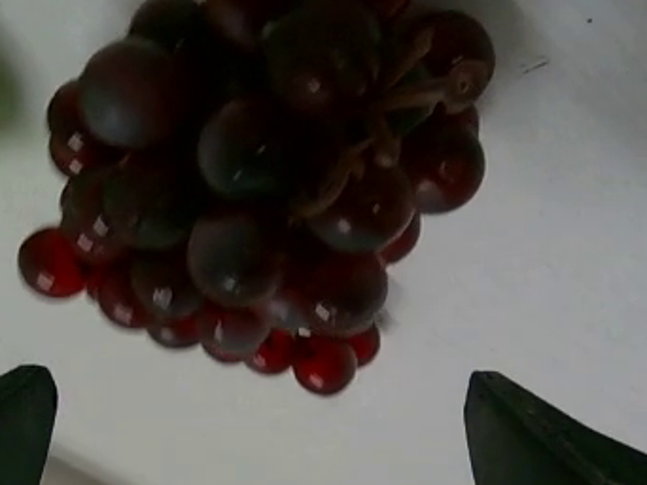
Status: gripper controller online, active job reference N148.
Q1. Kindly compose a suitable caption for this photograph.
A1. A bunch of dark red grapes lies on a pale surface before a robotic gripper.

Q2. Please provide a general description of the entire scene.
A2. A bunch of dark red grapes with a brownish stem rests on a plain, pale surface. Two dark gripper fingers extend into view at the lower left and lower right corners. The lighting is rather dim, and a blurred green patch is visible at the left edge.

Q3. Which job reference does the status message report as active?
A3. Job reference N148.

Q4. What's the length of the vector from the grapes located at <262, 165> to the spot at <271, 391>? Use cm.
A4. 20.9 centimeters

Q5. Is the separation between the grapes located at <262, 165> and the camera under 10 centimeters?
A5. No

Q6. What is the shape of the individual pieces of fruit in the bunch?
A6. The individual pieces of fruit are round, almost spherical.

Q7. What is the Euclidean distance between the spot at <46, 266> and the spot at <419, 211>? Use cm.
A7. 9.9 centimeters

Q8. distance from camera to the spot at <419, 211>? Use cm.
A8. 16.1 centimeters

